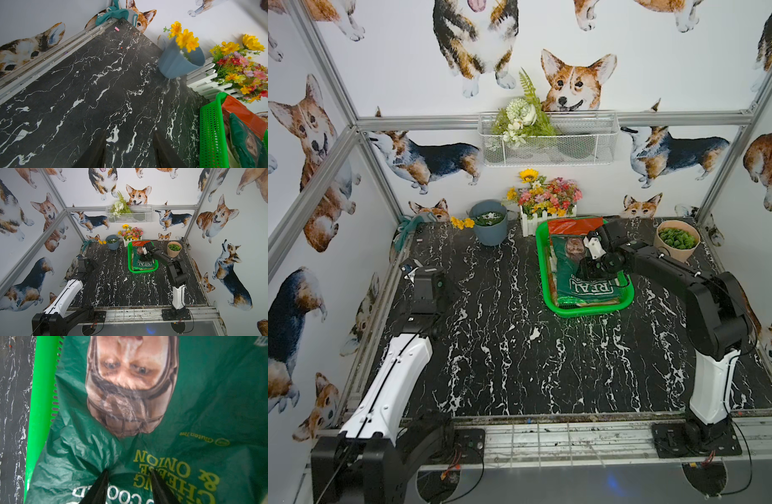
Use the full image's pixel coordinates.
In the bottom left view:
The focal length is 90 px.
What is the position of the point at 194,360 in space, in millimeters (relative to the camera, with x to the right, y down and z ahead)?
(58, -52, 85)

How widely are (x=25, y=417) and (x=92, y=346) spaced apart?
0.374 meters

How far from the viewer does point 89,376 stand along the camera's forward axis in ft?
0.301

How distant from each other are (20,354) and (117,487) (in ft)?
1.614

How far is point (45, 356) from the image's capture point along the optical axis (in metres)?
0.113

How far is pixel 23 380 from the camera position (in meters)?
0.304

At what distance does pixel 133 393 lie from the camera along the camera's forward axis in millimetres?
89

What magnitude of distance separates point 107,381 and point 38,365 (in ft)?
0.318

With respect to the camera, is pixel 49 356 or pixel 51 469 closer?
pixel 51 469

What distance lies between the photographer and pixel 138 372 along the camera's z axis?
0.086 m

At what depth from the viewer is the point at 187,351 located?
0.278ft

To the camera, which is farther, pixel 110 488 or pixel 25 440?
pixel 25 440

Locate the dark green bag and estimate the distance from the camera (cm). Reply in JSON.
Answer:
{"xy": [203, 394], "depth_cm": 8.7}

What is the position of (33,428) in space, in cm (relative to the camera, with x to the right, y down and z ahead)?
(-12.2, 0.8, 11.8)

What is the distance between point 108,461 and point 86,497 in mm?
34

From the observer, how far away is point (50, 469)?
92 mm

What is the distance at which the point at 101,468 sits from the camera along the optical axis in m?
0.093
